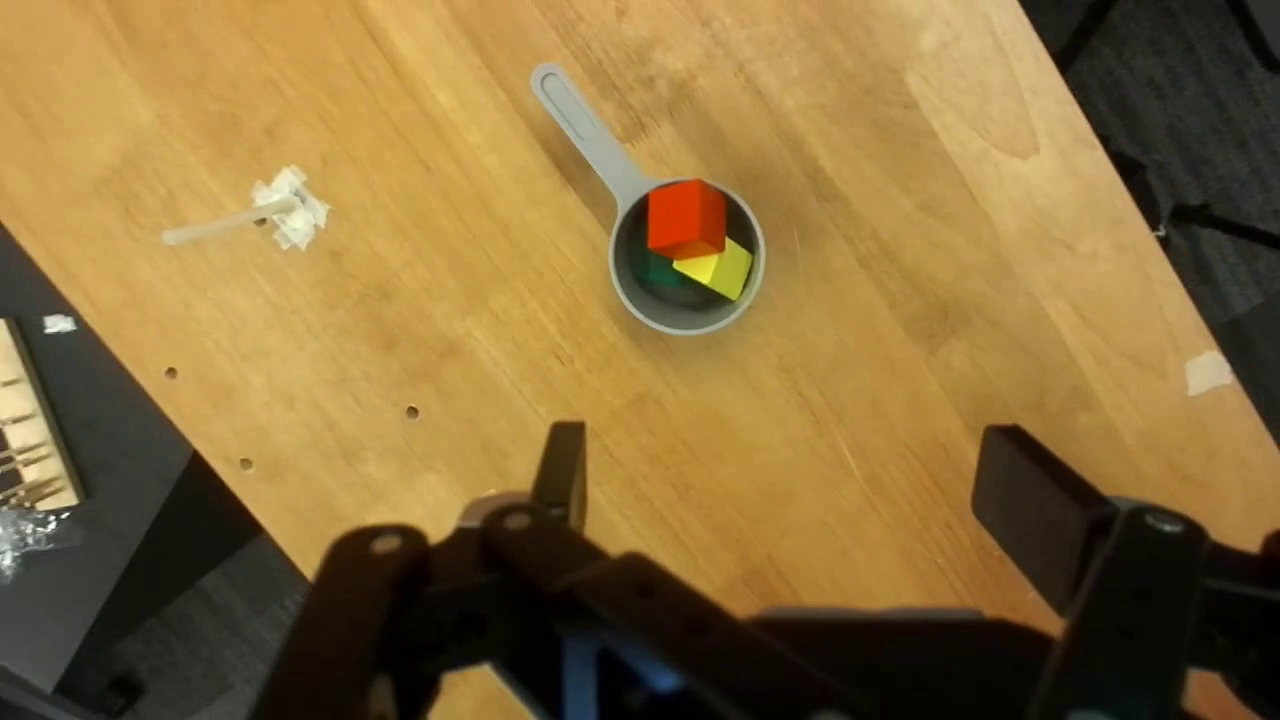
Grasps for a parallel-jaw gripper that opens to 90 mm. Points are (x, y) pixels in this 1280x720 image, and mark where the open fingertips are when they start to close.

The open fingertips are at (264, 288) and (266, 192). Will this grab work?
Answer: No

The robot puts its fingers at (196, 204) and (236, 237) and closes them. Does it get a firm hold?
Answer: Yes

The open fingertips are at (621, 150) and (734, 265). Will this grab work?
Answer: No

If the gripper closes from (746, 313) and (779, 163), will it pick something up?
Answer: No

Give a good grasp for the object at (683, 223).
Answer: [[598, 235], [746, 176]]

